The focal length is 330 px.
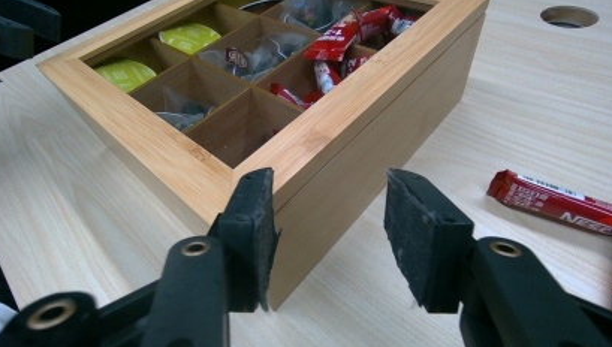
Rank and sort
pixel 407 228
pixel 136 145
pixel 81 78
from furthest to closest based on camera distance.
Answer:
pixel 81 78 → pixel 136 145 → pixel 407 228

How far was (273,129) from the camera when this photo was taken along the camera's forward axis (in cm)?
20.8

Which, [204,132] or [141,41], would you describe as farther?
[141,41]

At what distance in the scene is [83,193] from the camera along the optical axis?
26.4cm

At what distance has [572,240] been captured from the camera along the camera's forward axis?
189 mm

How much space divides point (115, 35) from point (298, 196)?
220 mm

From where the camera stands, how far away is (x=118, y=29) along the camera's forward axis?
0.261 meters

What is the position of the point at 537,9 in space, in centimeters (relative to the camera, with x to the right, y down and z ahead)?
(25.5, -18.1, 35.8)

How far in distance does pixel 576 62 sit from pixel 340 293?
29.9cm

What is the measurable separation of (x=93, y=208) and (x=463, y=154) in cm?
28.6

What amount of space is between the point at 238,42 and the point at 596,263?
0.893 feet

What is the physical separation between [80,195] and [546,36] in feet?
1.496

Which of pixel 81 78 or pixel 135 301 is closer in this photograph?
pixel 135 301

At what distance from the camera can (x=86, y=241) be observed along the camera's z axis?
23.3cm

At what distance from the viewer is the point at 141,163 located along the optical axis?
0.501 feet

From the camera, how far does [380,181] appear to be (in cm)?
21.8

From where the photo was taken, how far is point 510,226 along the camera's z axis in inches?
7.87

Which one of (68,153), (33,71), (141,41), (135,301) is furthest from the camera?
(33,71)

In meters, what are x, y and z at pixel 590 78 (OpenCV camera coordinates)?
(0.240, -0.080, 0.276)

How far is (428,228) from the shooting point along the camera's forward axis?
73mm

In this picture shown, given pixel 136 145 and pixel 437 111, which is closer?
pixel 136 145

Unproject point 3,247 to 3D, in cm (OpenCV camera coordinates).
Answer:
(-22.6, 5.5, 23.9)

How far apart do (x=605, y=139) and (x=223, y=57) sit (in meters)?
0.277
